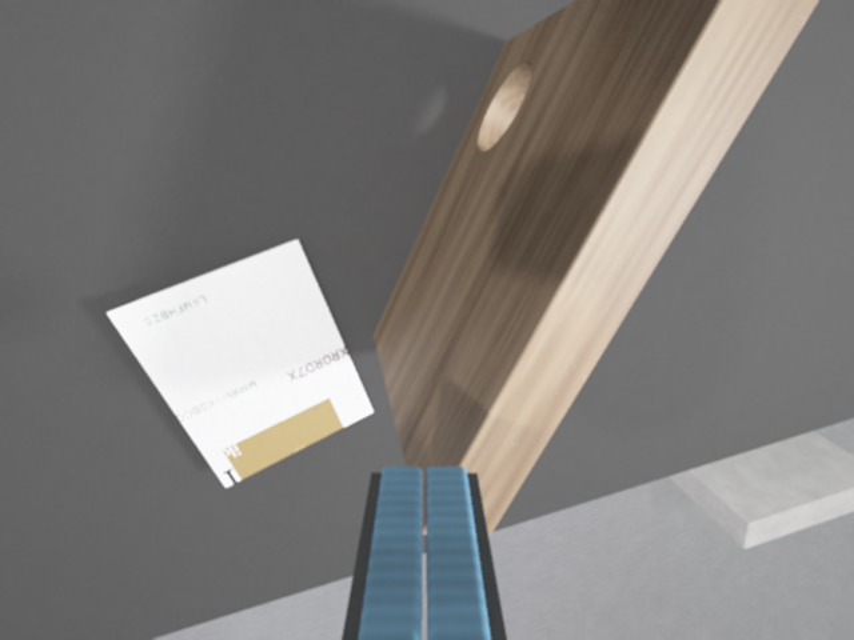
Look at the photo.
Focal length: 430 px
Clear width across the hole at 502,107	0.04m
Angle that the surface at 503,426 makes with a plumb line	90°
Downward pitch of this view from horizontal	65°
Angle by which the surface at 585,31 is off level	90°
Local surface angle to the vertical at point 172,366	79°
